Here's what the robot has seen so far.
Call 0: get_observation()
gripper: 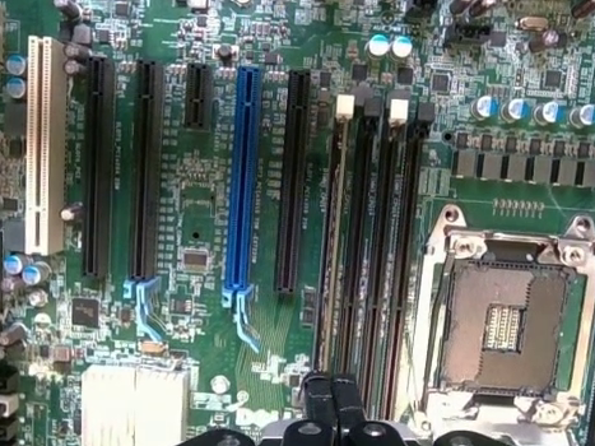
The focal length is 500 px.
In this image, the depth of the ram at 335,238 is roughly 21.1 centimetres.
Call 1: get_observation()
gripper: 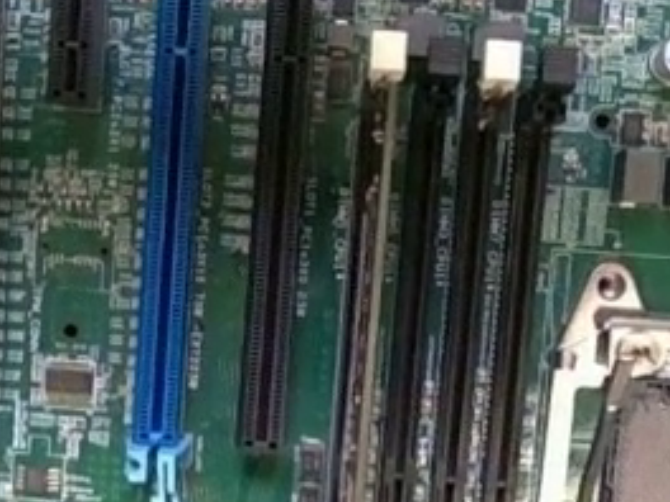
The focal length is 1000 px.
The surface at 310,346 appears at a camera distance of 20.0 centimetres.
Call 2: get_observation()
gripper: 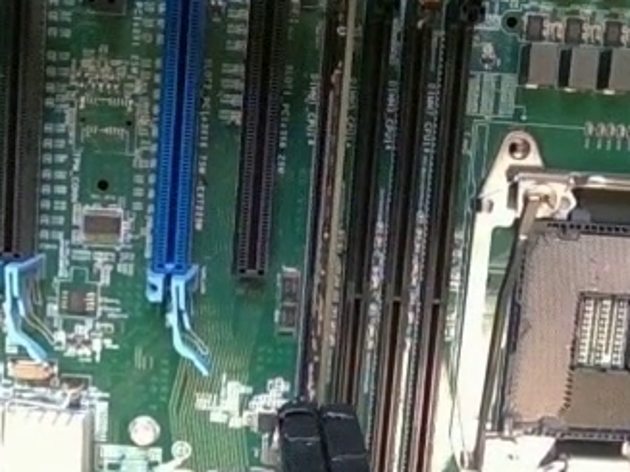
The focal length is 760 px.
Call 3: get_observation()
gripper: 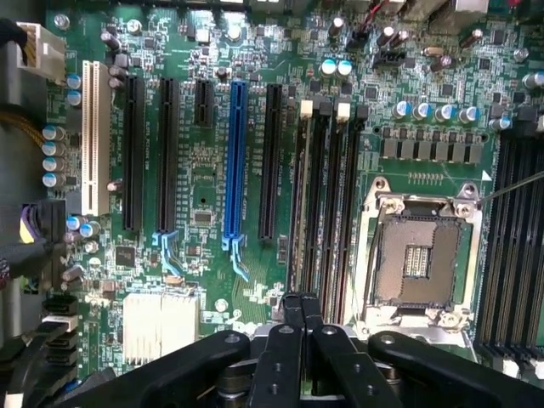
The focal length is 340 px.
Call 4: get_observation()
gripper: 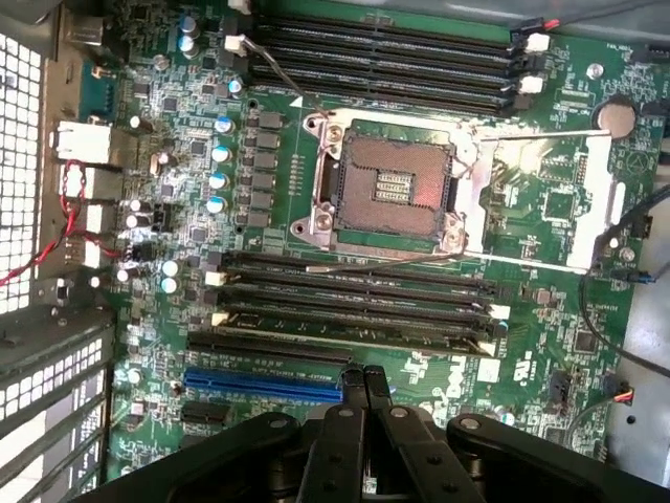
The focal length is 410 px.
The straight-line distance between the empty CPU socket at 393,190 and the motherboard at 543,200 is 8.2 centimetres.
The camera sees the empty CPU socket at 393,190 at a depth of 21.9 centimetres.
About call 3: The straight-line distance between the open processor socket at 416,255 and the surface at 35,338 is 23.0 centimetres.
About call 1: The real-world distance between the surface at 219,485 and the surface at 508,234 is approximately 7.6 centimetres.
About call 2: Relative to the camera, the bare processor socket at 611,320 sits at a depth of 20.8 centimetres.
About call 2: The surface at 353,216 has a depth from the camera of 19.8 centimetres.
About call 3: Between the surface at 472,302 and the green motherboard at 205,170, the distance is 18.7 centimetres.
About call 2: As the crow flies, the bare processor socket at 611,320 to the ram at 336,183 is 8.2 centimetres.
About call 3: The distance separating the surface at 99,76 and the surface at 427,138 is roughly 19.1 centimetres.
